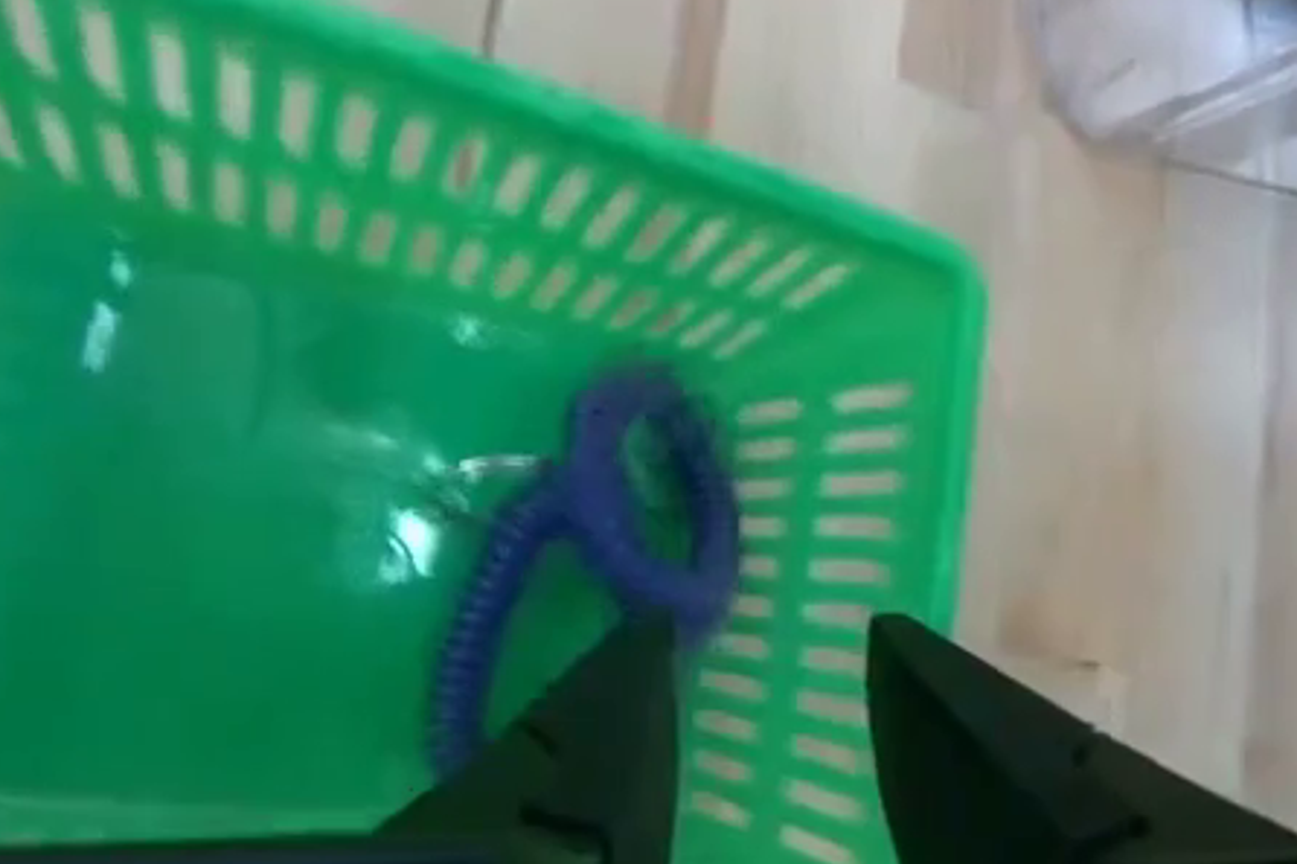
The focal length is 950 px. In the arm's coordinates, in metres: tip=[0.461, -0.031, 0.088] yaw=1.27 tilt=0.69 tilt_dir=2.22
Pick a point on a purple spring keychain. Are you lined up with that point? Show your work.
Purple spring keychain: at (606, 536)
Going straight down, the gripper lands at: (594, 657)
Gap right in the image ~ -0.003 m
Gap up in the image ~ 0.020 m
Image right, in the arm's axes = (cos(yaw), sin(yaw)) = (cos(1.27), sin(1.27)) = (0.296, 0.955)
Image up, in the arm's axes = (-sin(yaw), cos(yaw)) = (-0.955, 0.296)
Move = gap right * image right + gap up * image up = -0.003 * (0.296, 0.955) + 0.020 * (-0.955, 0.296) = (-0.020, 0.003) m
Goal = tip + move = (0.461, -0.031) + (-0.020, 0.003) = (0.441, -0.028) m
Distance to move = sqrt((-0.020)**2 + 0.003**2) = 0.02022 m
Lined up (within 0.02 m)? 0.02022 >= 0.02, so no
